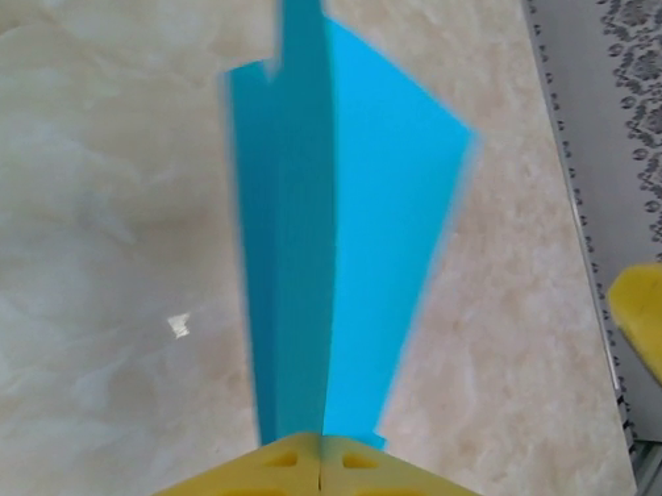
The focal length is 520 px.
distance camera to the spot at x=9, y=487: 17 centimetres.
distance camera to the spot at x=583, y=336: 51 centimetres.
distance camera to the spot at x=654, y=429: 60 centimetres.
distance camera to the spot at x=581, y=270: 53 centimetres.
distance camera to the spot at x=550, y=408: 44 centimetres.
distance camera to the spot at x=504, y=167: 45 centimetres.
